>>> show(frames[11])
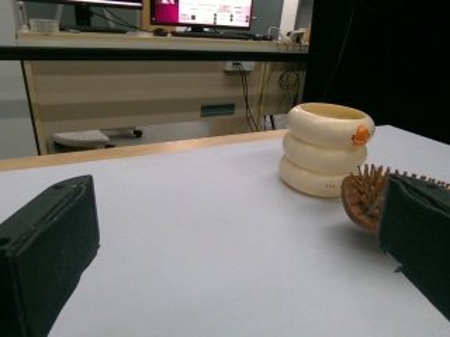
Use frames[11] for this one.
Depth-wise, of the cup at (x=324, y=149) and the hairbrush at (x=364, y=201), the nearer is the hairbrush.
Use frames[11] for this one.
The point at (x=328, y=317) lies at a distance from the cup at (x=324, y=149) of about 19 cm.
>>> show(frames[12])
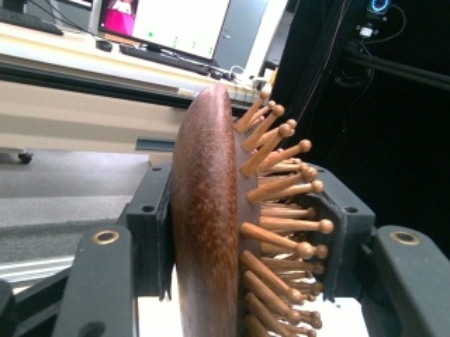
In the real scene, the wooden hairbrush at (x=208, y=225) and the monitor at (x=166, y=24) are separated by 164 cm, point to point.
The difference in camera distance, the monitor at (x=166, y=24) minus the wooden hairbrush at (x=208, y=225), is 144 cm.
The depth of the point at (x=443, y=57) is 106 cm.
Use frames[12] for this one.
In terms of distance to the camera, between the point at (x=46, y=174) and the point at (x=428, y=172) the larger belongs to the point at (x=46, y=174).
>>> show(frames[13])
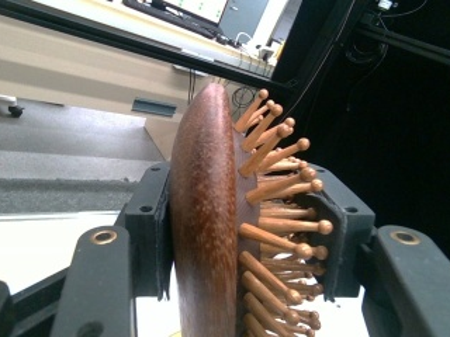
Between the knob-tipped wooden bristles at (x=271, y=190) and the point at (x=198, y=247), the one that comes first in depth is the point at (x=198, y=247).
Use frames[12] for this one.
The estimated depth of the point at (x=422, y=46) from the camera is 112 cm.
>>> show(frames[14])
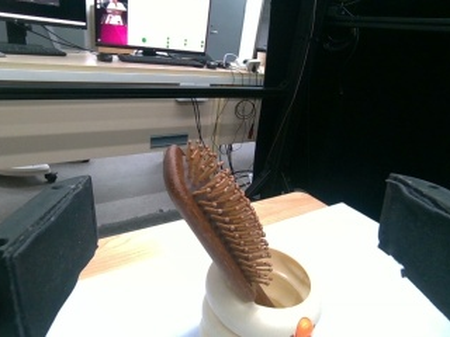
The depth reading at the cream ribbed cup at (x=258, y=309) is 23 cm.
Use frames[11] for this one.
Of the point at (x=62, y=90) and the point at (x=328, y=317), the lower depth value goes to the point at (x=328, y=317).
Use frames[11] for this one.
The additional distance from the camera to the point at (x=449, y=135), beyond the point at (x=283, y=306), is 110 cm.
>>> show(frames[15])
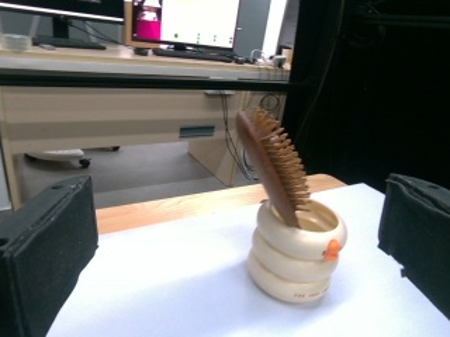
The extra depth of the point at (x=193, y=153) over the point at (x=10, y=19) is 63 cm.
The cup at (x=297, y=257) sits 33 cm from the camera.
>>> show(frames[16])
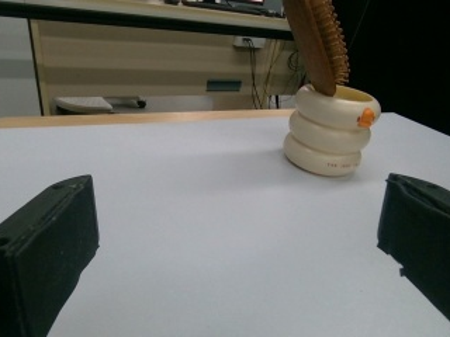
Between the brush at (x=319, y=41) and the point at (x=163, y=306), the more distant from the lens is the brush at (x=319, y=41).
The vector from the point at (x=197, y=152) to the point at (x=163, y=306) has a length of 24 cm.
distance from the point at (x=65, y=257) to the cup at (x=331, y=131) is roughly 35 cm
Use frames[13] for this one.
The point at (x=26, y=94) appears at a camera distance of 112 cm.
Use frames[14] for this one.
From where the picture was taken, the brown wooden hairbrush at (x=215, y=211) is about 19 cm away.
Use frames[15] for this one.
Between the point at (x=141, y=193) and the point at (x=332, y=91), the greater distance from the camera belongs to the point at (x=141, y=193).
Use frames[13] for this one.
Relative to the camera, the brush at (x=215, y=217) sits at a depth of 7 cm.
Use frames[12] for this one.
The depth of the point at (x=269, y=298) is 8 cm.
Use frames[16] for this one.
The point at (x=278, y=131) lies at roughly 52 cm from the camera.
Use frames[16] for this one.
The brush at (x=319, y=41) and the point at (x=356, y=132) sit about 12 cm from each other.
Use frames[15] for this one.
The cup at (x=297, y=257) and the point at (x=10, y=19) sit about 211 cm from each other.
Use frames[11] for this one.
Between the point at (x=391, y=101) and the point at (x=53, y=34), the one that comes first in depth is the point at (x=53, y=34).
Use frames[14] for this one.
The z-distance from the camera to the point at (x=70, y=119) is 125 cm.
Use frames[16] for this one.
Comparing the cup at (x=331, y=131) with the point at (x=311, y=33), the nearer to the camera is the point at (x=311, y=33).
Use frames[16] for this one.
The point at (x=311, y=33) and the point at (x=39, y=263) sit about 33 cm from each other.
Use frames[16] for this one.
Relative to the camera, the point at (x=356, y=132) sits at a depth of 37 cm.
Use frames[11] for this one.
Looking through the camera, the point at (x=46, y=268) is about 6 cm away.
